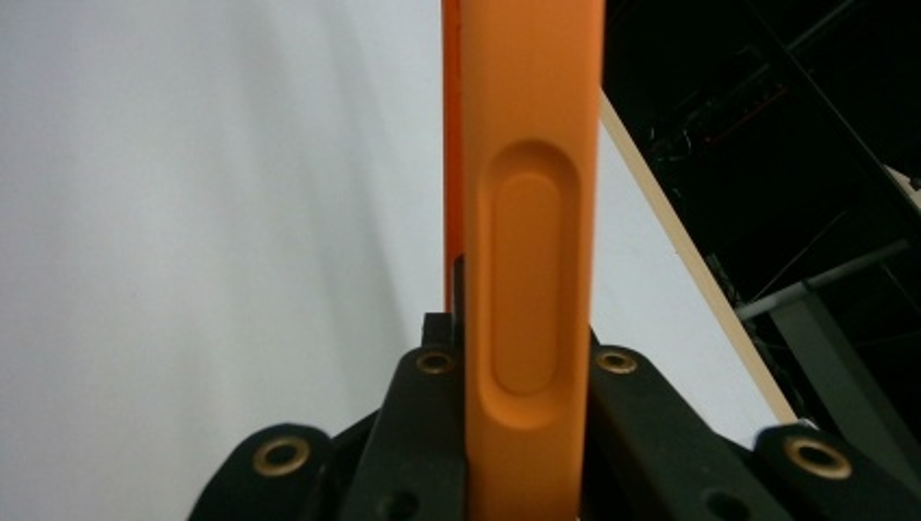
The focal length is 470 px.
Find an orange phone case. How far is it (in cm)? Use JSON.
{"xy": [528, 37], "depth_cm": 4.3}
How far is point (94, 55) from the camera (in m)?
0.21
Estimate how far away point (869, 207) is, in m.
1.42
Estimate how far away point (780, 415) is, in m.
0.42
